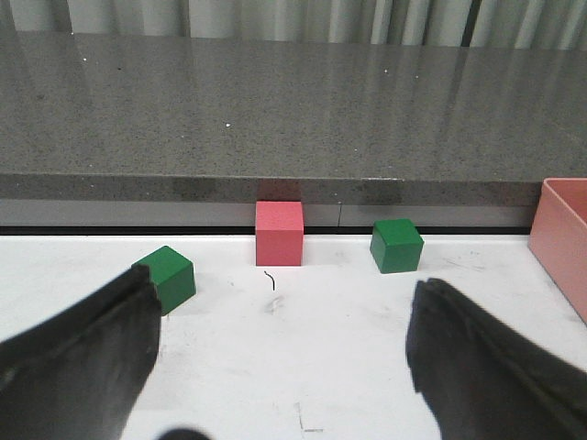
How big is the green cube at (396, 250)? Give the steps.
True size ≈ 6.7 cm
Opposite edges: (396, 219), (396, 271)
Apparent size = 271 - 219 = 52 px
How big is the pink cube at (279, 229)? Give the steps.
True size ≈ 8.1 cm
Opposite edges: (279, 202), (279, 265)
Apparent size = 265 - 202 = 63 px
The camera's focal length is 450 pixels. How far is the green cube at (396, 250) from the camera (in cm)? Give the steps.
Distance from the camera = focal length × true size / apparent size = 450 × 6.7 / 52 = 58.0 cm
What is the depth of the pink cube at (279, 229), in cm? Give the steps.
Distance from the camera = focal length × true size / apparent size = 450 × 8.1 / 63 = 57.9 cm
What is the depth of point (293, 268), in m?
0.577
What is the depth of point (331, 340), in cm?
48.5
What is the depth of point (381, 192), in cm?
59.6
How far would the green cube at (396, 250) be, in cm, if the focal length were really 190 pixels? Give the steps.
Distance from the camera = focal length × true size / apparent size = 190 × 6.7 / 52 = 24.5 cm
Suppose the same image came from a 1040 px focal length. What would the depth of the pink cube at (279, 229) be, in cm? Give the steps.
Distance from the camera = focal length × true size / apparent size = 1040 × 8.1 / 63 = 133.7 cm
